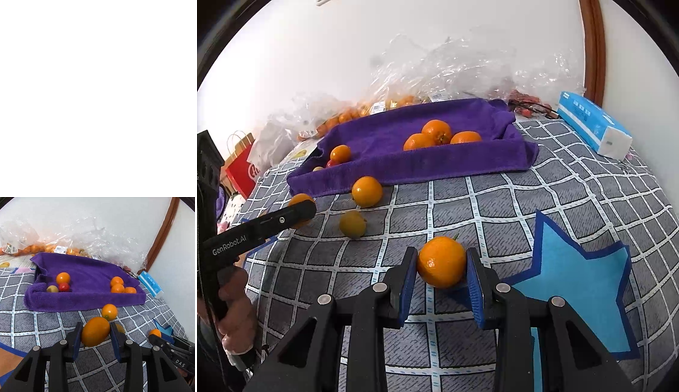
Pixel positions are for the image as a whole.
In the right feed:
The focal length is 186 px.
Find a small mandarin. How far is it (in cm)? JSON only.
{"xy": [441, 261], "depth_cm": 10.4}
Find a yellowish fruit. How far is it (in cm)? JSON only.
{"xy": [353, 224], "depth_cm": 15.7}
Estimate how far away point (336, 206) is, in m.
0.201
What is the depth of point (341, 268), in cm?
13.9
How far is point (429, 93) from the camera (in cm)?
37.8
